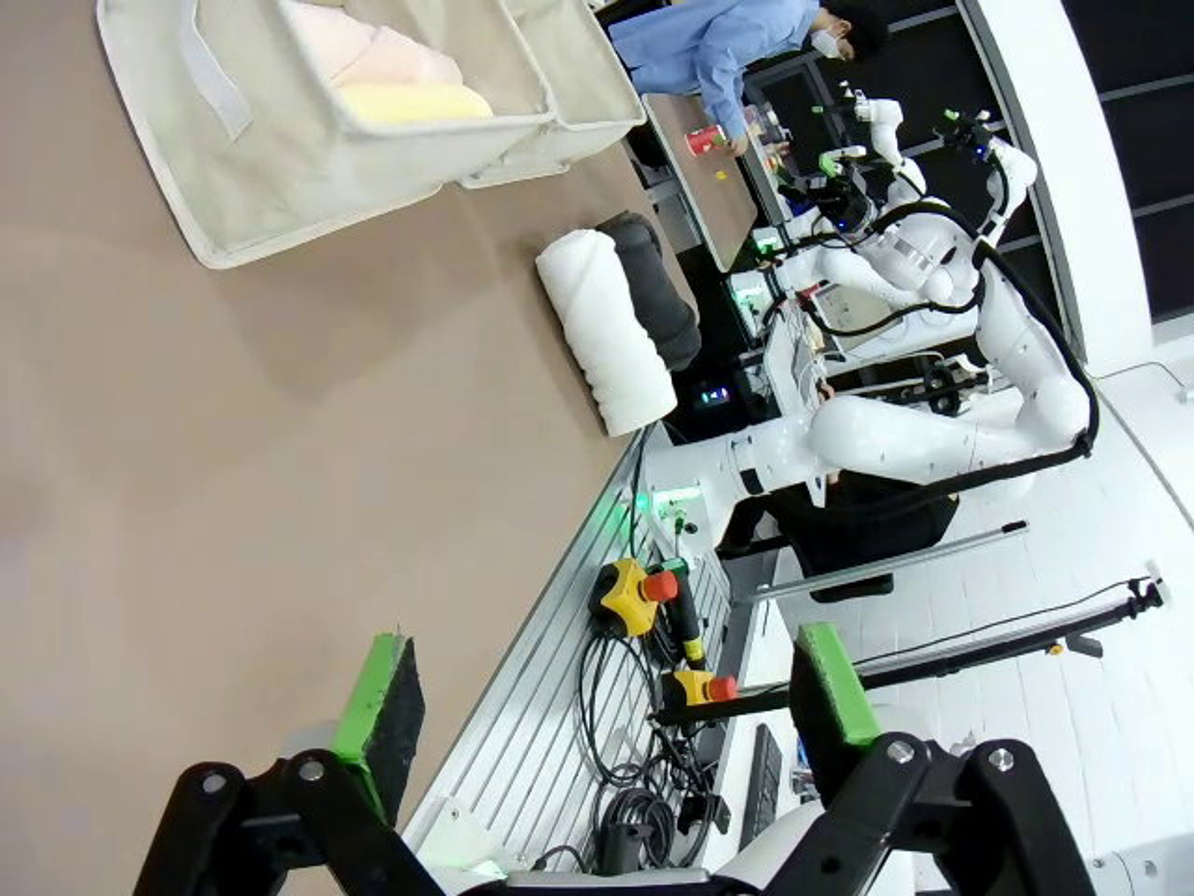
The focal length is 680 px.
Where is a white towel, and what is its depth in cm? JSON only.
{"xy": [583, 275], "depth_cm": 64.7}
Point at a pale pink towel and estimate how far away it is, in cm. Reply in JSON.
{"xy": [355, 51], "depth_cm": 38.3}
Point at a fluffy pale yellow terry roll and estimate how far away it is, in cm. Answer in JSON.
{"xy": [379, 103], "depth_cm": 39.5}
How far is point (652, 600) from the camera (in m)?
0.868
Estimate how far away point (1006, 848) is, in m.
0.076
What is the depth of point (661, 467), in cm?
111.7
